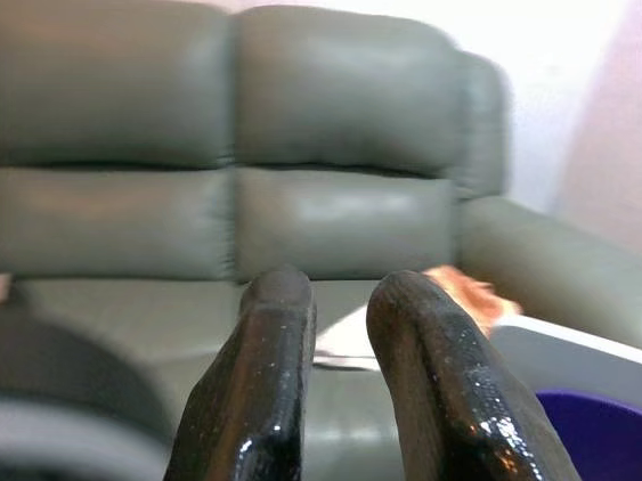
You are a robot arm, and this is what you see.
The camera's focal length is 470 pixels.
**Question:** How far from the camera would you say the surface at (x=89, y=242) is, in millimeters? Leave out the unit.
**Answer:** 899

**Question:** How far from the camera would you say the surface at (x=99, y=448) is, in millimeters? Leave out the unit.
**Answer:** 207

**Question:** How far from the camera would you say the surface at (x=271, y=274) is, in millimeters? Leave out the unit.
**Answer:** 96

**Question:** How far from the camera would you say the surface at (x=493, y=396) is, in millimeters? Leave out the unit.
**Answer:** 60

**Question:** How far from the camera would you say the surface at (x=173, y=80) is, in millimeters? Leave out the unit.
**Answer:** 910

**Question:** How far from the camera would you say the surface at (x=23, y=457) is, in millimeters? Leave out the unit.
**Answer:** 190

